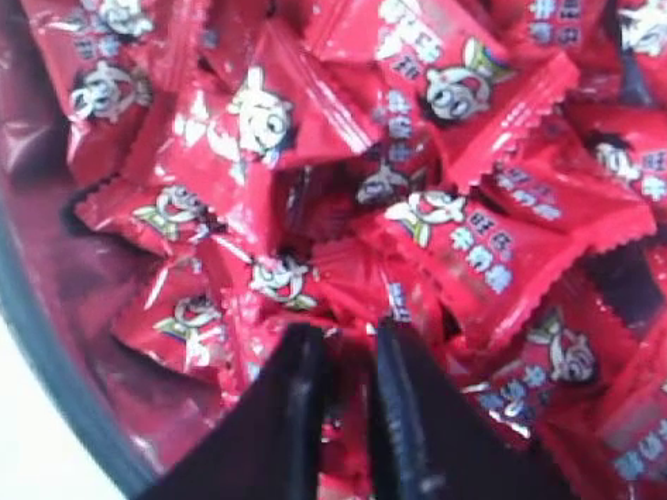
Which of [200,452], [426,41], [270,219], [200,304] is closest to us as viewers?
[200,452]

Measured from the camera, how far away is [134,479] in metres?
0.147

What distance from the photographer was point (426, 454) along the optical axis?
8.0cm

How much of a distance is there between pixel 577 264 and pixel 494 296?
20mm

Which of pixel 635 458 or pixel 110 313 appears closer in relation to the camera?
pixel 635 458

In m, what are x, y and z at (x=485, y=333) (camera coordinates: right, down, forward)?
(0.029, 0.016, 0.132)

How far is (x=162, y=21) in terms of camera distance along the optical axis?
0.121 meters

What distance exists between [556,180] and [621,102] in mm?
24

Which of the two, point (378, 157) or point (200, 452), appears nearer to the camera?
point (200, 452)

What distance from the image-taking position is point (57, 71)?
0.138 meters

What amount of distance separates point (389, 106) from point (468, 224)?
27 millimetres

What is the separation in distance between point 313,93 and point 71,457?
140 millimetres

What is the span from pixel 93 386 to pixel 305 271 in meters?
0.049

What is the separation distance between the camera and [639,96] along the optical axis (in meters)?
0.125

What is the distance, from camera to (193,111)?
0.468 ft

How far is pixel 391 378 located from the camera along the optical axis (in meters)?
0.104

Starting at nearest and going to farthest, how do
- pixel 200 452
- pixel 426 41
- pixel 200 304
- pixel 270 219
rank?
1. pixel 200 452
2. pixel 426 41
3. pixel 270 219
4. pixel 200 304

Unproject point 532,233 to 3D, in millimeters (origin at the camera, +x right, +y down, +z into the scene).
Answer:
(37, -3, 128)

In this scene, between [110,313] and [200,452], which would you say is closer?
[200,452]

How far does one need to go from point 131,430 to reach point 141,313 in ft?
0.078

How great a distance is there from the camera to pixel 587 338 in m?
0.136

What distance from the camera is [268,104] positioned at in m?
0.123

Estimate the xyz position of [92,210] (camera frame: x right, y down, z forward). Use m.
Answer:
(-0.051, -0.009, 0.149)
